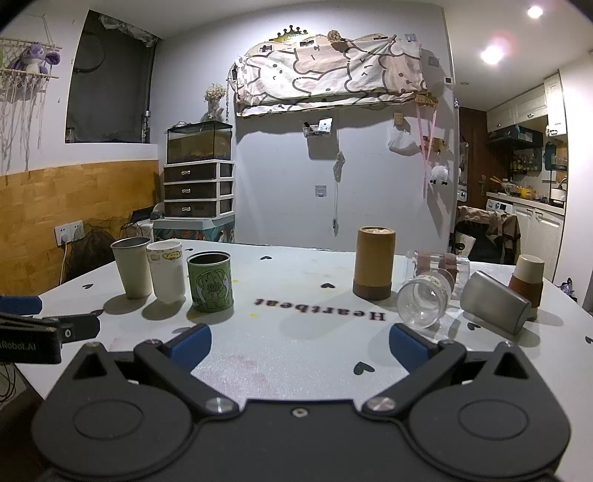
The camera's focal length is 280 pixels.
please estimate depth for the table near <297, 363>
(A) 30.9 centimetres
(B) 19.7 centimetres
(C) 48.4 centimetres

A

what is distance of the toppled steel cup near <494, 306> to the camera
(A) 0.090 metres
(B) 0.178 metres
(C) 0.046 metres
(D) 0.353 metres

D

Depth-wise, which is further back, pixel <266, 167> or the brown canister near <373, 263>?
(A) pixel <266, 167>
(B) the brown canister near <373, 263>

A

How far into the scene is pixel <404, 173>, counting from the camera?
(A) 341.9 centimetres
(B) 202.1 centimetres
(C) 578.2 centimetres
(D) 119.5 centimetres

D

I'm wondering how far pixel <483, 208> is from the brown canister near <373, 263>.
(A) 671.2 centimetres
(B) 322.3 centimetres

B

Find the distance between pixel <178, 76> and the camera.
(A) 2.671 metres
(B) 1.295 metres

B

